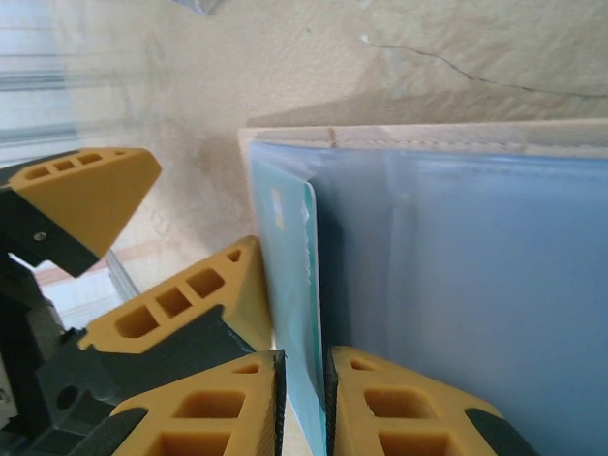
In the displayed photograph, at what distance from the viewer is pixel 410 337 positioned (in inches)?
3.64

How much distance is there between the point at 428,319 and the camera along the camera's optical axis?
86 millimetres

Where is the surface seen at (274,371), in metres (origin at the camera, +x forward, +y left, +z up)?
(0.077, 0.006, -0.029)

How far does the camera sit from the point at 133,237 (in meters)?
0.39

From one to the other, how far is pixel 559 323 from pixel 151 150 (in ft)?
0.80

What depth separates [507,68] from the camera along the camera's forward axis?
0.06 meters

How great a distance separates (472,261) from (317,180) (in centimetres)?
4.8

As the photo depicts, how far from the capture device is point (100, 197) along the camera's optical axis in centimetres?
19.2

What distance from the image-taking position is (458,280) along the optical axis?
76mm

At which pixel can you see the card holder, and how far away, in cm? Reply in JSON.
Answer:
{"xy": [461, 288], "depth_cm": 7.6}

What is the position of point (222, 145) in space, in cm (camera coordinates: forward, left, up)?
(16.0, 3.4, 3.5)

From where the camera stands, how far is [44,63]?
1.743ft

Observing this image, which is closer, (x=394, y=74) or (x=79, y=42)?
(x=394, y=74)

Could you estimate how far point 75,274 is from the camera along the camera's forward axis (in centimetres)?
20.1

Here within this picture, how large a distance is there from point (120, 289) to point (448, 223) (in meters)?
0.64

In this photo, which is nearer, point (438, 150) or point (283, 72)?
point (438, 150)

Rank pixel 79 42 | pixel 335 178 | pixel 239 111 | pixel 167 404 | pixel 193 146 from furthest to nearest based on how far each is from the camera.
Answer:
pixel 79 42 → pixel 193 146 → pixel 239 111 → pixel 335 178 → pixel 167 404

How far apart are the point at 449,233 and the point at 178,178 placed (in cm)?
17.8
